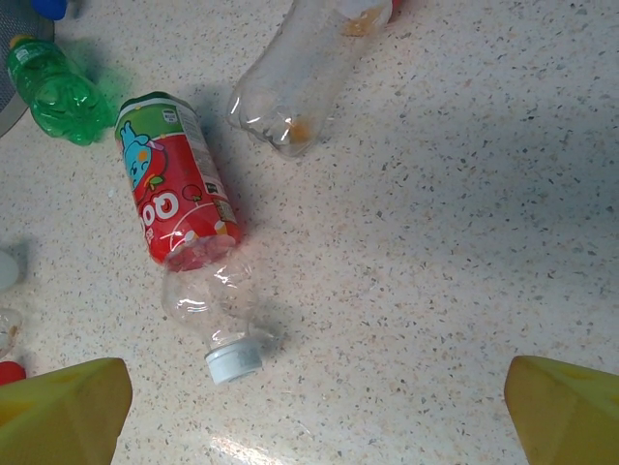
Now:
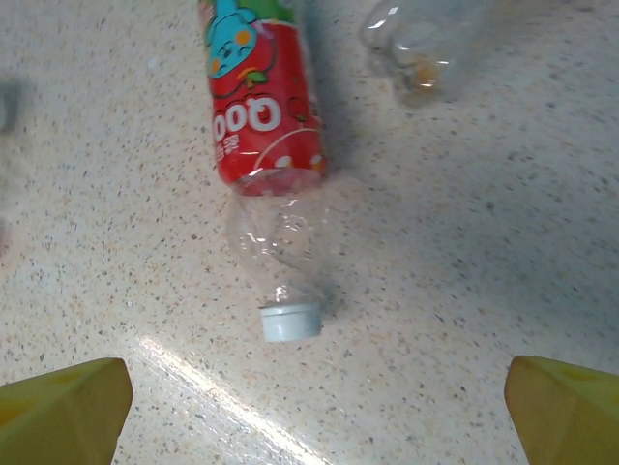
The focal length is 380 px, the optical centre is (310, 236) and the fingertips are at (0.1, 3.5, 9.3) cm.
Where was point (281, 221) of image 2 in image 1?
[223, 282]
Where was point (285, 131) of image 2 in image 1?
[184, 212]
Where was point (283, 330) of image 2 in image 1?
[223, 371]
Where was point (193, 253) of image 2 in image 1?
[167, 331]
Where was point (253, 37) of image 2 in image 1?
[149, 153]
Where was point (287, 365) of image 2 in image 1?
[257, 405]
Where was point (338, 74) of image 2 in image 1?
[240, 152]
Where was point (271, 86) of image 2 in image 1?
[167, 183]
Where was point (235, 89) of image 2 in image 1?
[144, 194]
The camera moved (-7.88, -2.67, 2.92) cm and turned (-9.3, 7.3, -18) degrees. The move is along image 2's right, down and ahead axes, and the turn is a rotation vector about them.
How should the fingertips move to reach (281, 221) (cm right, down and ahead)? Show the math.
Same point in image 1: (223, 282)
Lens distortion: small
With the camera's turn undone = (223, 282) rotated by (9.3, -7.3, 18) degrees = (170, 184)
Shift in x = 170 - 281 = -111 px
Pixels from centre = 170 - 310 = -140 px
Depth = (focal length * move right - pixels from centre * move ahead) / shift = (380 * (-7.88) - (-140) * 2.92) / (-111) = (-2994.4 - (-408.8)) / (-111) = -2585.6 / (-111) = 23.3 cm
Right of the camera = (x - centre x) * depth / focal length = (281 - 310) * 23.3 / 380 = -1.8 cm
Down from the camera = (y - centre y) * depth / focal length = (221 - 236) * 23.3 / 380 = -0.9 cm
Offset = (right, down, depth) - fingertips = (-1.8, -0.9, 23.3) - (0.1, 3.5, 9.3) = (-1.9, -4.4, 14.0) cm
Between the fingers? no
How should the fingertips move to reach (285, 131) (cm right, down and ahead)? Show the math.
Same point in image 1: (184, 212)
Lens distortion: small
With the camera's turn undone = (184, 212) rotated by (9.3, -7.3, 18) degrees = (148, 97)
Shift in x = 148 - 285 = -137 px
Pixels from centre = 148 - 310 = -162 px
Depth = (focal length * move right - pixels from centre * move ahead) / shift = (380 * (-7.88) - (-162) * 2.92) / (-137) = (-2994.4 - (-473.04)) / (-137) = -2521.36 / (-137) = 18.4 cm
Right of the camera = (x - centre x) * depth / focal length = (285 - 310) * 18.4 / 380 = -1.2 cm
Down from the camera = (y - centre y) * depth / focal length = (131 - 236) * 18.4 / 380 = -5.1 cm
Offset = (right, down, depth) - fingertips = (-1.2, -5.1, 18.4) - (0.1, 3.5, 9.3) = (-1.3, -8.6, 9.1) cm
Between the fingers? no
